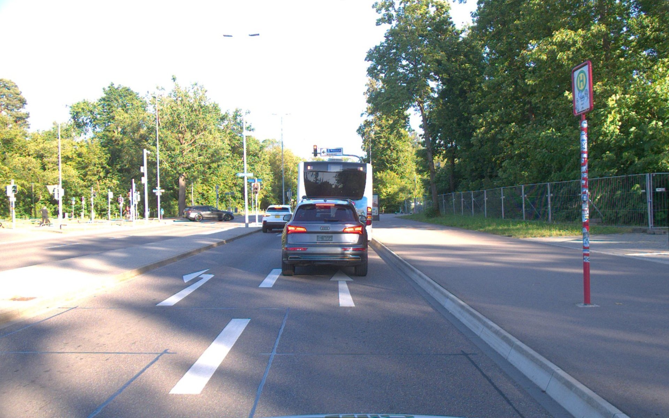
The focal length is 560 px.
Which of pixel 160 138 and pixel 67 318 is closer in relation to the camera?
pixel 67 318

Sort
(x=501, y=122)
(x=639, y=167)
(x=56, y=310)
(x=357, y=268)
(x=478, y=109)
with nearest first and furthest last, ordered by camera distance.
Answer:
(x=56, y=310) → (x=357, y=268) → (x=639, y=167) → (x=501, y=122) → (x=478, y=109)

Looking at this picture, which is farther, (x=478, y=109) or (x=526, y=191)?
(x=478, y=109)

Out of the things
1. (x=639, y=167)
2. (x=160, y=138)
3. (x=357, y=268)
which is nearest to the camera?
(x=357, y=268)

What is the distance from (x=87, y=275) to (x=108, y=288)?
124 centimetres

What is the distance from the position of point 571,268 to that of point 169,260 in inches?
382

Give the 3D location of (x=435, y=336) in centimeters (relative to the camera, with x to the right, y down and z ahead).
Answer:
(114, 148, 668)

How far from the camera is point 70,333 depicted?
21.8 feet

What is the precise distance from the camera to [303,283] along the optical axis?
36.7 ft

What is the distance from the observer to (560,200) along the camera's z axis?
28.7 m

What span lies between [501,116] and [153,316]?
101ft

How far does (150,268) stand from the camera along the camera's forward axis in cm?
1307

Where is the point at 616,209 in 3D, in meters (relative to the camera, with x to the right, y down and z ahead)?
(11.00, 0.16, 22.39)

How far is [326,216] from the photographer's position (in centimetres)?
1179

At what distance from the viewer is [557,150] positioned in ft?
88.2

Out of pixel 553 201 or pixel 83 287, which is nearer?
pixel 83 287

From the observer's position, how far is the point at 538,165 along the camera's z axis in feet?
101

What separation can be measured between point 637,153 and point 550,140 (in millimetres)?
3754

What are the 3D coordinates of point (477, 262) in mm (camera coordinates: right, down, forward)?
(3108, 1234, 12707)

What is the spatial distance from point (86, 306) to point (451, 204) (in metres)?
43.7

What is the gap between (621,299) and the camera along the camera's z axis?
767 cm

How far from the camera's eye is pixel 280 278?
11687mm

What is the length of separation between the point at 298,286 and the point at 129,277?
368 cm
